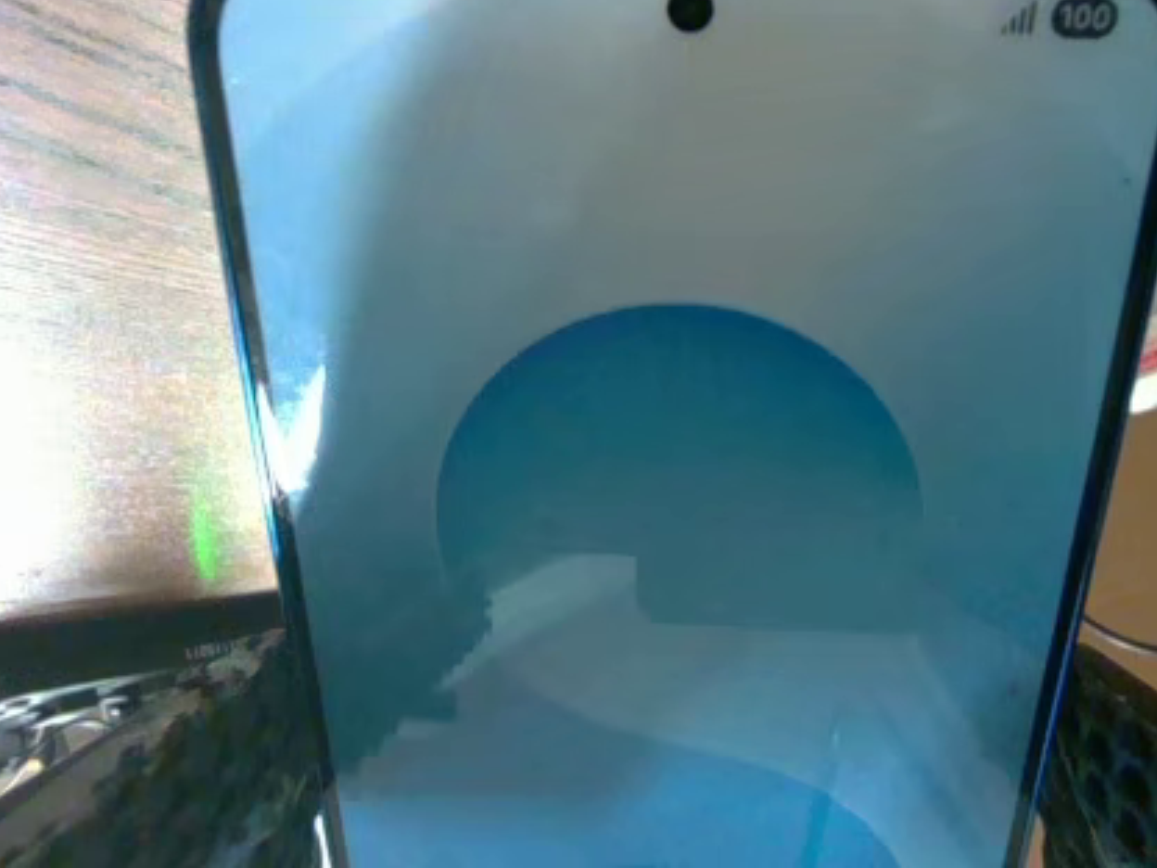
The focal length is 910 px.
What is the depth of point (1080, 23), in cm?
6.6
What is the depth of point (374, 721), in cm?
8.8
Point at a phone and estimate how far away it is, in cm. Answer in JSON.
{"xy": [682, 427], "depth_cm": 7.9}
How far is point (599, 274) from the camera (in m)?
0.074
